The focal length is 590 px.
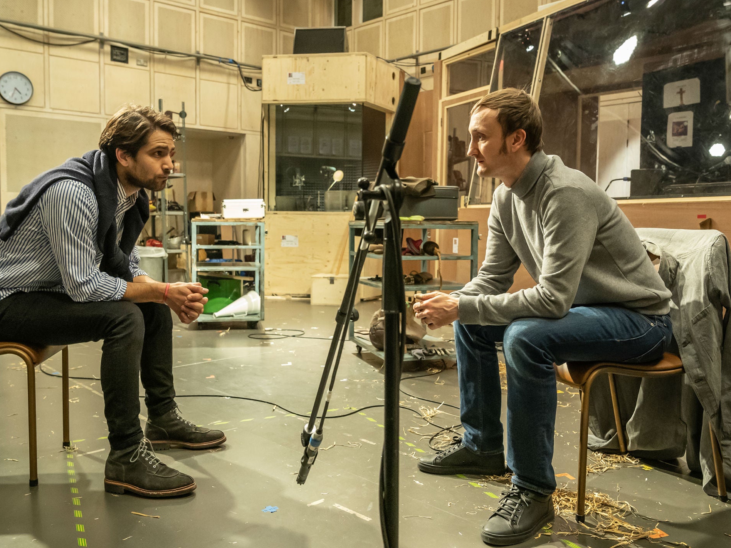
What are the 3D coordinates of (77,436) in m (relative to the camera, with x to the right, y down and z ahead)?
(-1.15, 0.65, 2.32)

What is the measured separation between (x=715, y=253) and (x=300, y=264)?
5.13 m

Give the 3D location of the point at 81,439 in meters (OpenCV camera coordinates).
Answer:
(-1.11, 0.65, 2.28)

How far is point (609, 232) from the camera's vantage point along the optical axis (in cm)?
176

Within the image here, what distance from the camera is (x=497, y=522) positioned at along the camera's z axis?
1600 mm

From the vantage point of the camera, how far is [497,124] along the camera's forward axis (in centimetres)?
183

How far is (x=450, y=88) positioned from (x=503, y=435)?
190 inches

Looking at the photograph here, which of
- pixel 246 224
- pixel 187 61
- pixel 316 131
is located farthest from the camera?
pixel 187 61

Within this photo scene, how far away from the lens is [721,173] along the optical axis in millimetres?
3509

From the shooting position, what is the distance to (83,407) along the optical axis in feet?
8.76

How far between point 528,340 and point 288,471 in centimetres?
95

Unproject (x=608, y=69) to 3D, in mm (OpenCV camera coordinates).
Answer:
(1836, -1548, 4476)

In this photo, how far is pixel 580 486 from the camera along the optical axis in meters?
1.70

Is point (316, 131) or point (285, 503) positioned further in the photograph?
point (316, 131)

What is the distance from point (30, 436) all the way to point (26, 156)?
659 centimetres

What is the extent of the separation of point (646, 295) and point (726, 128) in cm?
241

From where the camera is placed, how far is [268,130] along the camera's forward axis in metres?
6.85

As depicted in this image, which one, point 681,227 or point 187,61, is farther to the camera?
point 187,61

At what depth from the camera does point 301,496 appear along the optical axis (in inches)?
72.0

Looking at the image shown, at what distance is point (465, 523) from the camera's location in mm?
1674

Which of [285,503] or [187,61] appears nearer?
[285,503]

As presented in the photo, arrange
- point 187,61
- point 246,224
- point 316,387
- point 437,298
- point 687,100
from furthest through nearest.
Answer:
1. point 187,61
2. point 246,224
3. point 687,100
4. point 316,387
5. point 437,298

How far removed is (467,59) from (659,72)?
2.34 metres
